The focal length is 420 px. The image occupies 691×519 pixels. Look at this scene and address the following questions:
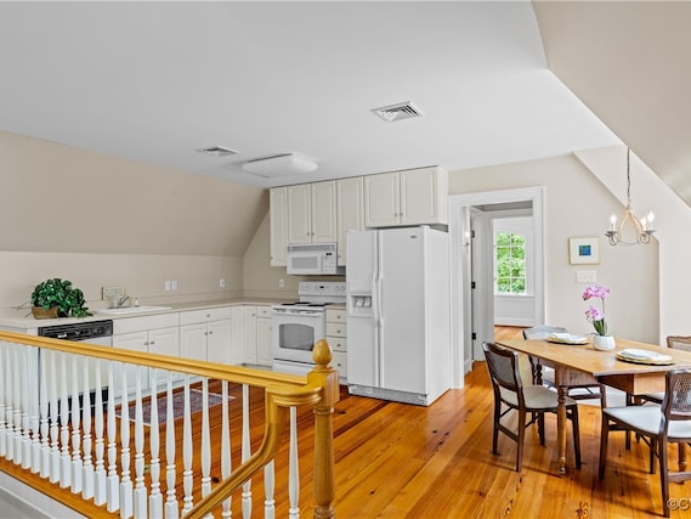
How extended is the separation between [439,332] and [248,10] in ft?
11.1

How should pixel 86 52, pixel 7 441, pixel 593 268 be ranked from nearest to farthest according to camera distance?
pixel 86 52
pixel 7 441
pixel 593 268

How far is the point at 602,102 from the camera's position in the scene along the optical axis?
1885mm

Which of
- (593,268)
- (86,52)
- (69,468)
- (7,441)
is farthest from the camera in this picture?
(593,268)

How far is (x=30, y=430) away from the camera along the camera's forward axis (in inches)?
123

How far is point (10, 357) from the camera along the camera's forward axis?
3.10 meters

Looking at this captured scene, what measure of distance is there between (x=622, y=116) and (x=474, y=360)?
4.56m

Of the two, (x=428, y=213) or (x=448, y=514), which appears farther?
(x=428, y=213)

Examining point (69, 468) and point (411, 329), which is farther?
point (411, 329)

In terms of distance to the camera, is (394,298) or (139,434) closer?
(139,434)

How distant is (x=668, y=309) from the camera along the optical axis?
137 inches

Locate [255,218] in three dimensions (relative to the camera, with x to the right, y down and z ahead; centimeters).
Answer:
(-124, -57, 590)

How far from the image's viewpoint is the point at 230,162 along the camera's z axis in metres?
4.20

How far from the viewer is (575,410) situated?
9.12ft

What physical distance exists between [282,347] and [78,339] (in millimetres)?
2033

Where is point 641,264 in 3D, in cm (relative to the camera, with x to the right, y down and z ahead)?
(257, 4, 362)

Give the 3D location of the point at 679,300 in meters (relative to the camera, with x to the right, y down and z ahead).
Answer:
(2.76, 0.34, 3.45)

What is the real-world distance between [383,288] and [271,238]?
1.98 metres

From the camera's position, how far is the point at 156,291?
17.2 feet

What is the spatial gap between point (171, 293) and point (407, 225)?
3100 millimetres

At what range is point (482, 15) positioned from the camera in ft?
5.73

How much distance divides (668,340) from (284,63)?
11.1ft

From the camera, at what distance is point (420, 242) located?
4.01m
